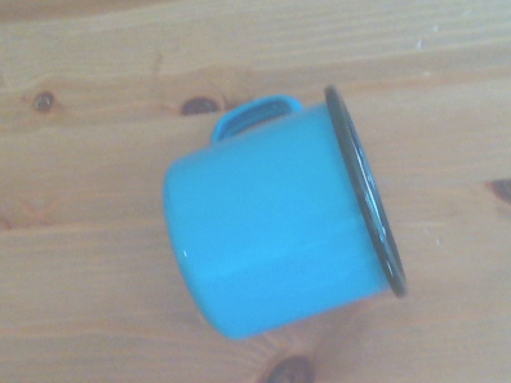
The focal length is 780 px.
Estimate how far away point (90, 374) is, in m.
0.378
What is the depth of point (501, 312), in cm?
35.9
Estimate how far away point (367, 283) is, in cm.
30.4
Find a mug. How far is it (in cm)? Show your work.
Position in the image: (274, 219)
Opposite edges: (170, 243), (375, 185)
Size in pixels = √((375 − 170)² + (243 − 185)²) = 213 px
Real size ≈ 8.2 cm
Depth = focal length × real size / size in pixels = 780 × 8.2 / 213 = 30.0 cm
